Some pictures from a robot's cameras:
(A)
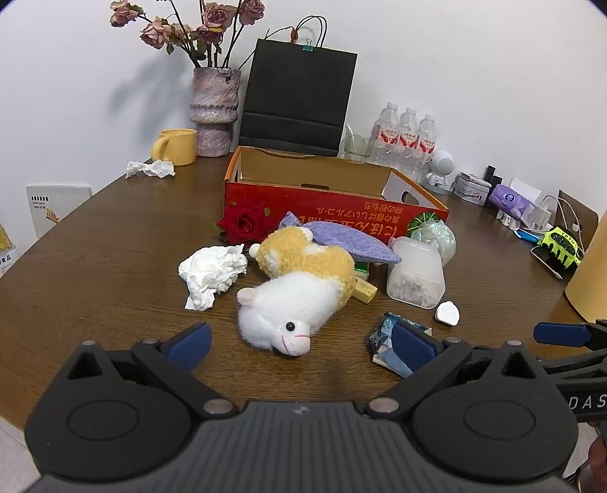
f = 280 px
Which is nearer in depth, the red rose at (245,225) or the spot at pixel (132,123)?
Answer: The red rose at (245,225) is in front.
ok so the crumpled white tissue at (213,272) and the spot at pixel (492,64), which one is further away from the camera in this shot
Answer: The spot at pixel (492,64) is the more distant one.
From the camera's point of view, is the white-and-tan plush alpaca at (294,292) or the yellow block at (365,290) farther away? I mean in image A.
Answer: That's the yellow block.
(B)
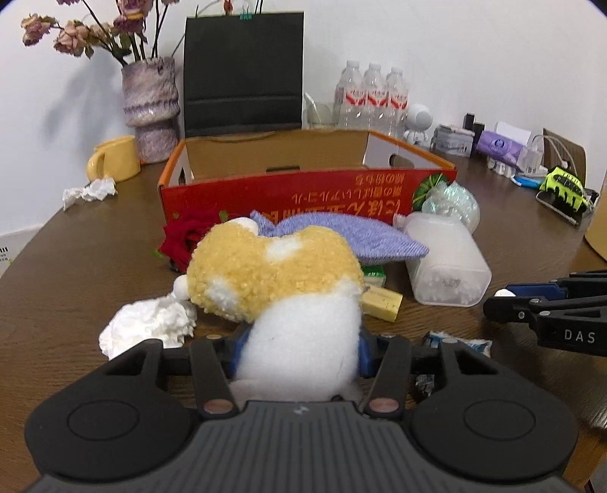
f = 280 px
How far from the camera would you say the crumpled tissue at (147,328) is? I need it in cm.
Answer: Depth: 14.6 centimeters.
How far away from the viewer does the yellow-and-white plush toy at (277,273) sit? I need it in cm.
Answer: It's roughly 13.3 centimeters from the lens.
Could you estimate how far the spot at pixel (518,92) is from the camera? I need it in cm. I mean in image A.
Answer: The camera is 66.7 centimeters from the spot at pixel (518,92).
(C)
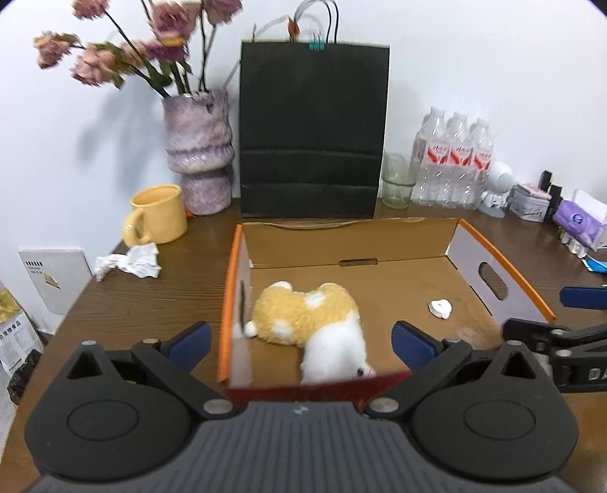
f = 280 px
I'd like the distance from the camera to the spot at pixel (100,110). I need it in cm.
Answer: The spot at pixel (100,110) sits about 49.2 centimeters away.
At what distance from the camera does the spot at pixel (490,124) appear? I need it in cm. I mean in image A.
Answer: Around 74.6 centimeters.
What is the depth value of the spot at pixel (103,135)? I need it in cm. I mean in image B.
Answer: Roughly 57.4 centimeters from the viewpoint.
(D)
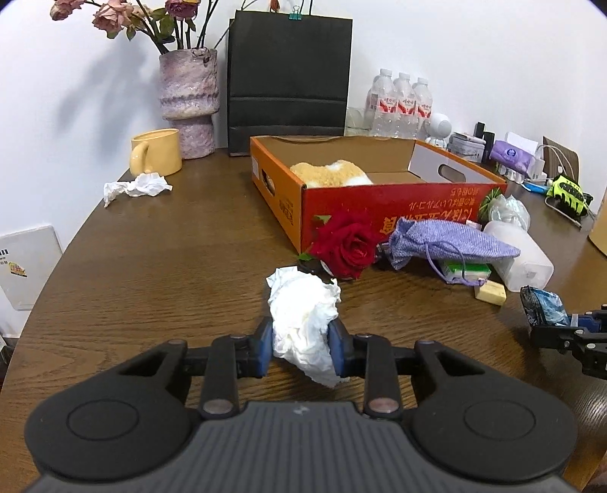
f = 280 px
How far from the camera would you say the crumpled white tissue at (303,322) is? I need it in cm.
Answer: Estimated at 14.3 centimeters.
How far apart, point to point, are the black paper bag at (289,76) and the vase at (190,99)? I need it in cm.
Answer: They're about 20.8 centimeters apart.
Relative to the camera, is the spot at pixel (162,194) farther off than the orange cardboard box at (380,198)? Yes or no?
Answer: yes
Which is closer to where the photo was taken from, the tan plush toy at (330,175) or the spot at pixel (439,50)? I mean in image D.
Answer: Looks like the tan plush toy at (330,175).
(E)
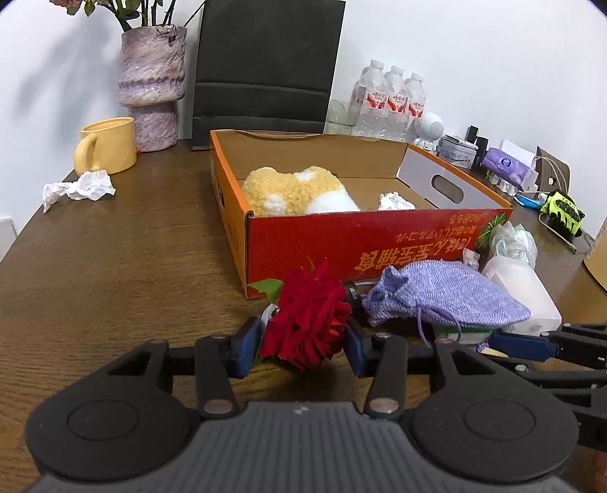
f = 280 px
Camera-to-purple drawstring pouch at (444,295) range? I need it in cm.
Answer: Estimated at 17.2 centimeters.
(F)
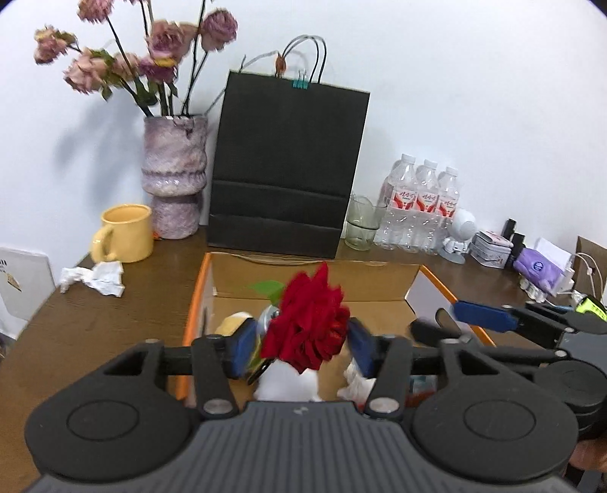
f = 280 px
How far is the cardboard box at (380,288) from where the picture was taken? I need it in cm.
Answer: It's about 43.9 centimeters away.
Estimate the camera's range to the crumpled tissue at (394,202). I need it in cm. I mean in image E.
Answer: Roughly 31.0 centimeters from the viewpoint.
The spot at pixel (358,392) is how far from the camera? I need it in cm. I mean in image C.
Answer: Looks like 18.8 centimeters.
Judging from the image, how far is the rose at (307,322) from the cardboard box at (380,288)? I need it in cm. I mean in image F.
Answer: roughly 33.6 centimeters
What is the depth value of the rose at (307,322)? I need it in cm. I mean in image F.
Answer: 12.6 centimeters from the camera.
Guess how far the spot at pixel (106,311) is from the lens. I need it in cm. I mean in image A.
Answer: Looks like 21.4 centimeters.
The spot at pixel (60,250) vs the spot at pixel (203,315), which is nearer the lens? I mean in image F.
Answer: The spot at pixel (203,315) is closer.
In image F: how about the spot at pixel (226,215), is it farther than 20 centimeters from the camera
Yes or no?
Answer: yes
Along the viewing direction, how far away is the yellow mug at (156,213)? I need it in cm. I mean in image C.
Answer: The depth is 42.1 centimeters.
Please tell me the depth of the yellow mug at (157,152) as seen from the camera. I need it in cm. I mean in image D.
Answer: It's about 43.1 centimeters away.
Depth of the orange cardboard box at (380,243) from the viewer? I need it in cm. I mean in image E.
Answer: Its depth is about 21.4 centimeters.
